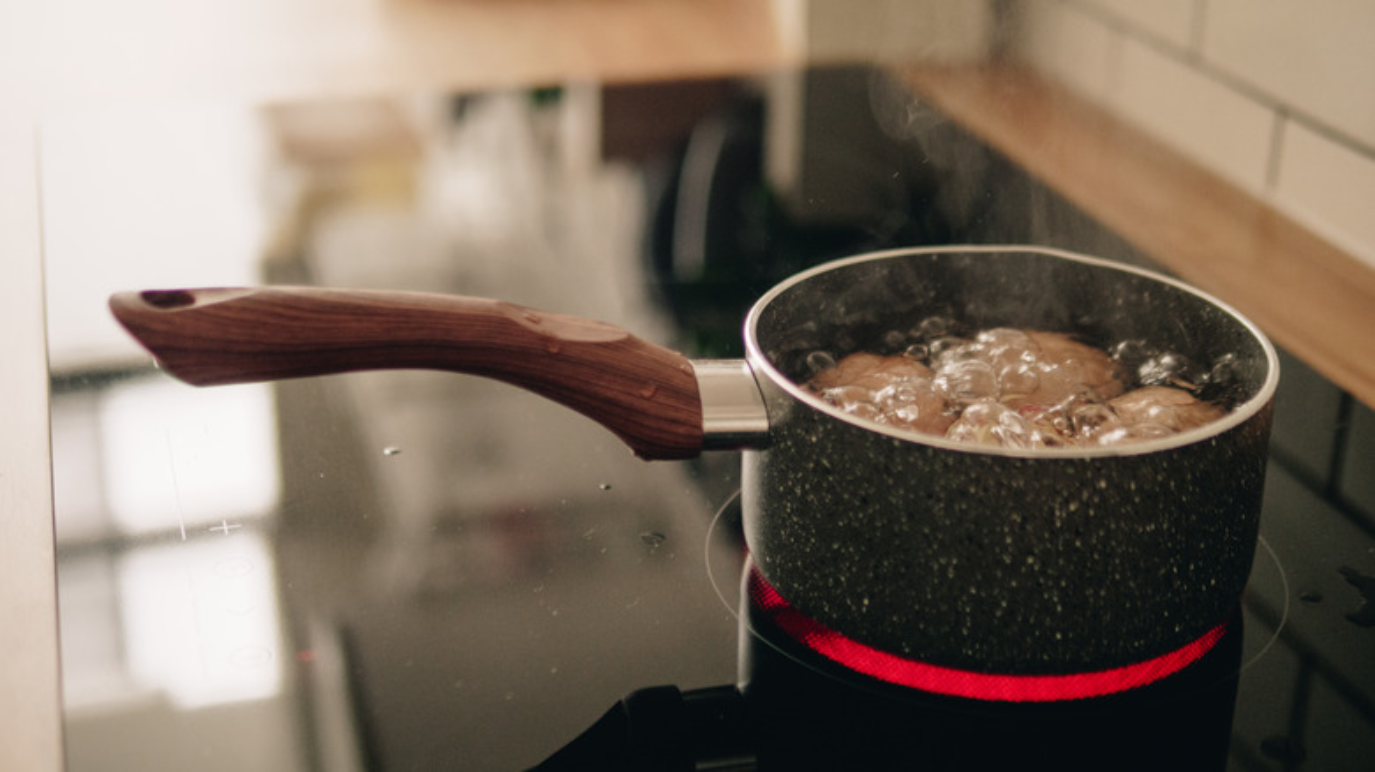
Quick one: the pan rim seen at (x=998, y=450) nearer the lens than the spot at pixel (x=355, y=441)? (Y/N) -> Y
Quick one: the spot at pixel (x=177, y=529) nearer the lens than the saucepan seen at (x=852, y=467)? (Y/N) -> N
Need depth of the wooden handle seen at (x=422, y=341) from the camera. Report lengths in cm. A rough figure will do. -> Looks like 65 cm.
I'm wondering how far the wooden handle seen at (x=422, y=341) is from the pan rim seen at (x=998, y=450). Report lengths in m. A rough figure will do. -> Looks like 0.17 m.
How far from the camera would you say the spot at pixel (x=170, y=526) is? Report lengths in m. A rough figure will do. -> Roughly 0.76 m from the viewpoint.
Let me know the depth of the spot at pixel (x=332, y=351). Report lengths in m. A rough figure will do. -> Estimated at 0.65 m.
